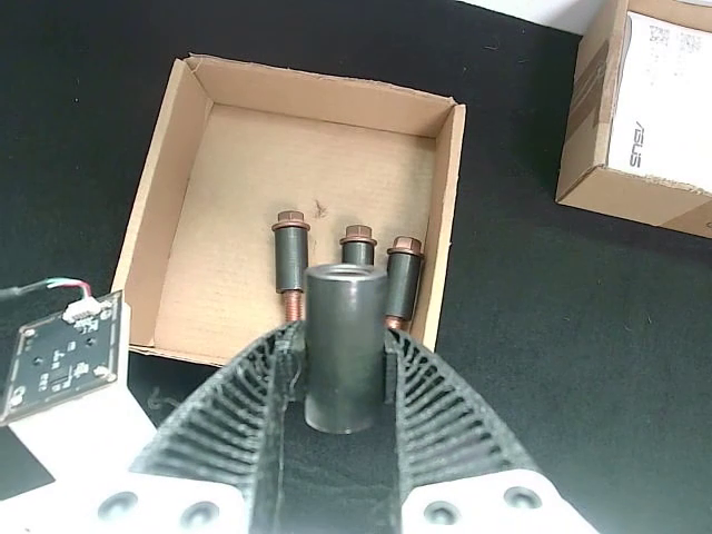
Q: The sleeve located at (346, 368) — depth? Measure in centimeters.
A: 11.9cm
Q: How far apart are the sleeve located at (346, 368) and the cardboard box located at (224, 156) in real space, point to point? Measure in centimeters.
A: 19.9cm
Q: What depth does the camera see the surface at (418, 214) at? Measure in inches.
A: 10.9in
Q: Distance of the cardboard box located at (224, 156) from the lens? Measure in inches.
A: 11.2in
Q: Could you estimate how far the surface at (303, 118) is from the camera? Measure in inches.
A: 11.4in
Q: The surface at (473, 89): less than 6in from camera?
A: no
